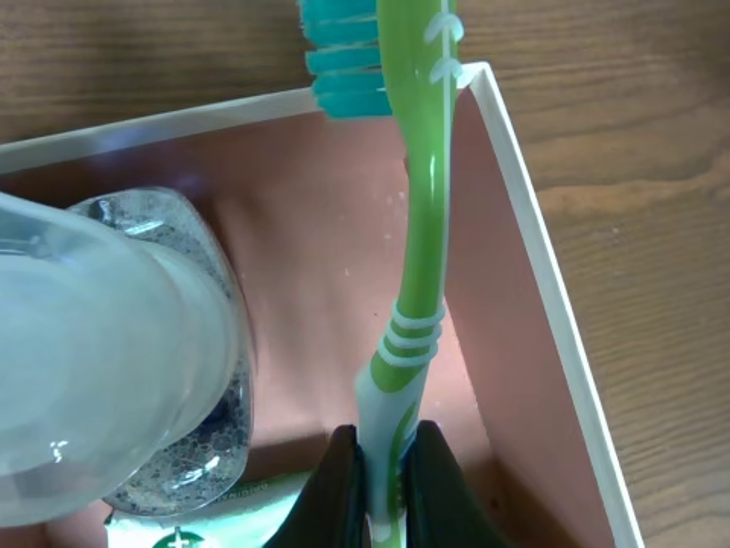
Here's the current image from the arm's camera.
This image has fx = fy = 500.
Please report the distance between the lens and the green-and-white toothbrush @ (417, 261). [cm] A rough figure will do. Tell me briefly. The distance between the lens and the green-and-white toothbrush @ (417, 261) is 7 cm.
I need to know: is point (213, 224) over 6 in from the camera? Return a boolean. true
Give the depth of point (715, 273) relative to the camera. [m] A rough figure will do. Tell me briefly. Point (715, 273) has a depth from the camera of 0.28 m.
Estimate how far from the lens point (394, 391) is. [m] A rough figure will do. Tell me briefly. The estimated depth of point (394, 391) from the camera is 0.08 m.
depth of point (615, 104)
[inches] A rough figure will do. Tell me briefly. The range from the camera to point (615, 104) is 11 in.
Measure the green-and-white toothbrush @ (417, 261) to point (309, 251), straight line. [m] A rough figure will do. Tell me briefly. The 3D distance between the green-and-white toothbrush @ (417, 261) and point (309, 251) comes to 0.16 m.
